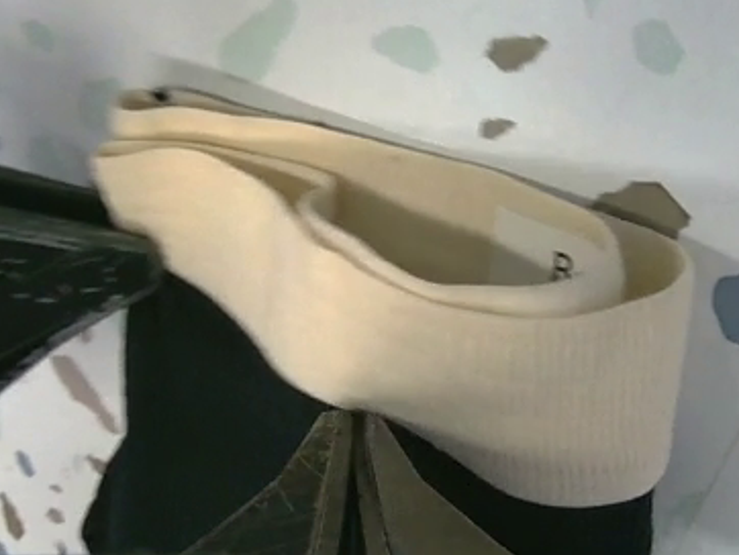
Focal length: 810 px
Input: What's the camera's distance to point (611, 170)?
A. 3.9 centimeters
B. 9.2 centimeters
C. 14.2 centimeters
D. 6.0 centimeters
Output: C.
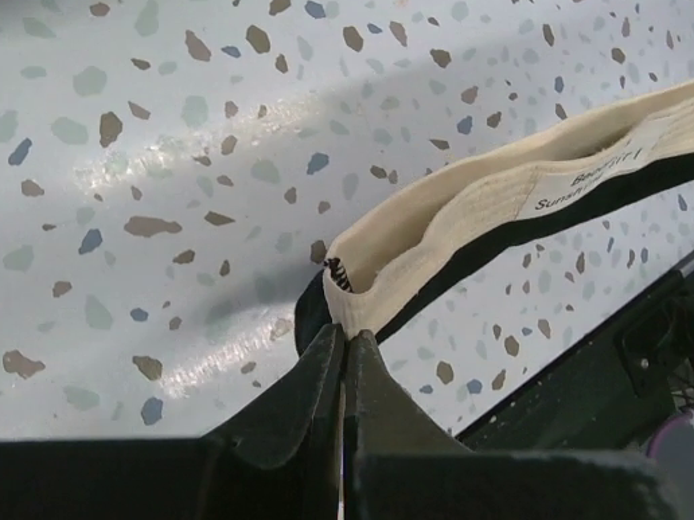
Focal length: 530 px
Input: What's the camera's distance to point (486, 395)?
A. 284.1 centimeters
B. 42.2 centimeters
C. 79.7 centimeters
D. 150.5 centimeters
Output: B.
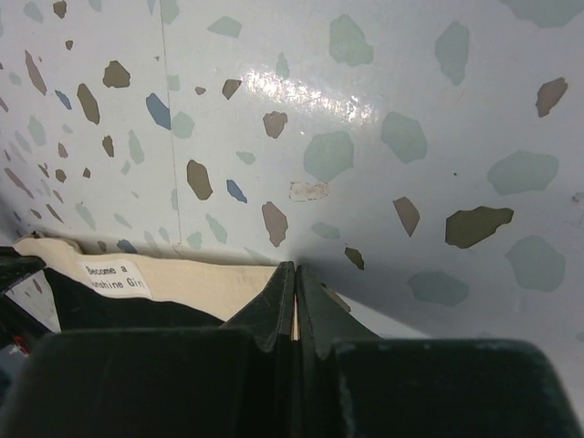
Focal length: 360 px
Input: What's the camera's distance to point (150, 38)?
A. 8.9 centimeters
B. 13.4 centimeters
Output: B.
